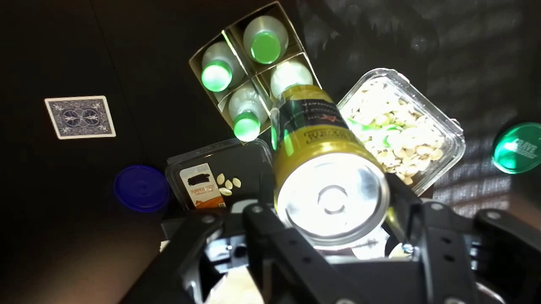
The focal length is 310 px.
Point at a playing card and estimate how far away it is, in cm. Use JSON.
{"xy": [79, 114], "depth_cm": 47.0}
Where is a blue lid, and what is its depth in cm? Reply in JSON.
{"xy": [141, 186], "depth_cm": 51.8}
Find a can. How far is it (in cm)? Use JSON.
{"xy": [331, 190], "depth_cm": 15.5}
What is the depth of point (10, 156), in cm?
49.9
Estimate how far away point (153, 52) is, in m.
0.432
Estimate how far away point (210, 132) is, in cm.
48.2
